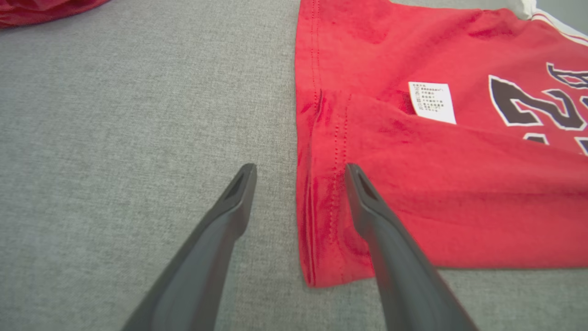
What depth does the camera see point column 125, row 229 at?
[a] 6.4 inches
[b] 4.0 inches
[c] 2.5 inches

b

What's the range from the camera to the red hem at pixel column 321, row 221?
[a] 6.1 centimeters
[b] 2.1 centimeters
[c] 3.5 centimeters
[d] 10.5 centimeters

d

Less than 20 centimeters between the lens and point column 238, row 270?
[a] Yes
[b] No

a

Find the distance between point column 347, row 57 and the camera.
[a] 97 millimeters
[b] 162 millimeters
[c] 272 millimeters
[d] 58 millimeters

b

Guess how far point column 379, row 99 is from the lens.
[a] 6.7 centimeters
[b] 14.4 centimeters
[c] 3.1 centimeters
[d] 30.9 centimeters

b

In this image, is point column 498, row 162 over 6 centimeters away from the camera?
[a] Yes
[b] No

a

